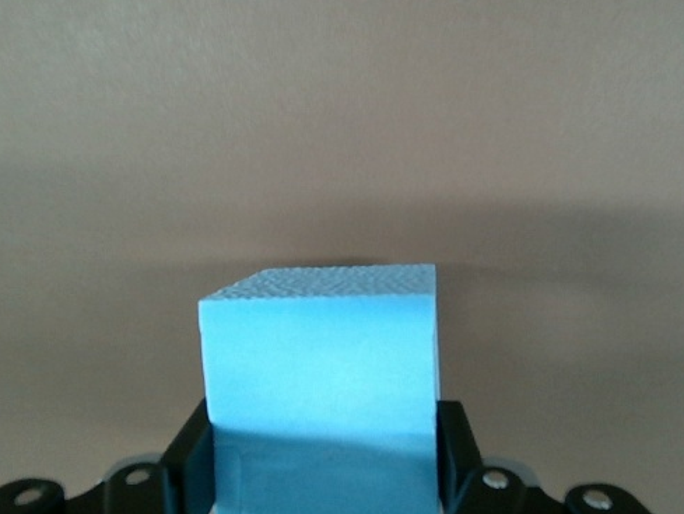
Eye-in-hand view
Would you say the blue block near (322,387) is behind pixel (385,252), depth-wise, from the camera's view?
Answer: No.
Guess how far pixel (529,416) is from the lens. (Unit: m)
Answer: 0.221 meters.
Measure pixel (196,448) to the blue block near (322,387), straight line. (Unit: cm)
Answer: 3.5 centimeters.
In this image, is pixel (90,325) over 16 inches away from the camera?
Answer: No.
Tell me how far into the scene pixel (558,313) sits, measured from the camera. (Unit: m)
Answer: 0.210 meters.
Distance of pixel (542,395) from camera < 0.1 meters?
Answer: No.
